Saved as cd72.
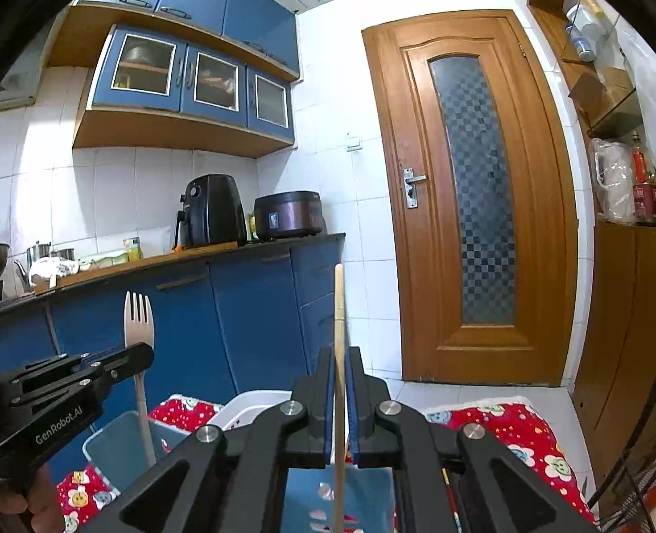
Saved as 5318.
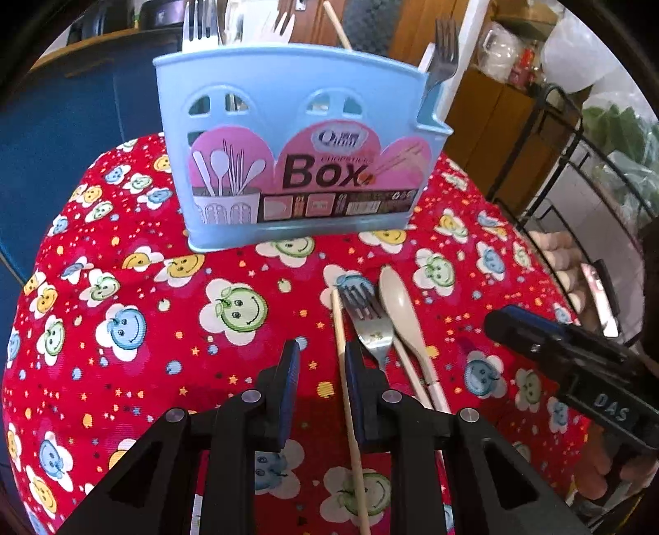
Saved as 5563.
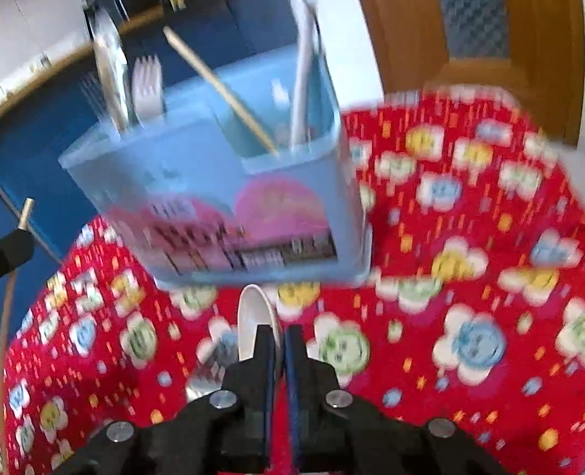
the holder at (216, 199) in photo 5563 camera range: 18.0 cm
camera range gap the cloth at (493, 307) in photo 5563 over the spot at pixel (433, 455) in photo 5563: 9.5 cm
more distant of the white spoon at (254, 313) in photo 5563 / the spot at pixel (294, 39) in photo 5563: the spot at pixel (294, 39) in photo 5563
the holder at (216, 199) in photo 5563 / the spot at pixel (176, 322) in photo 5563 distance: 10.2 cm
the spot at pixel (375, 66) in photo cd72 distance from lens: 110.4 cm
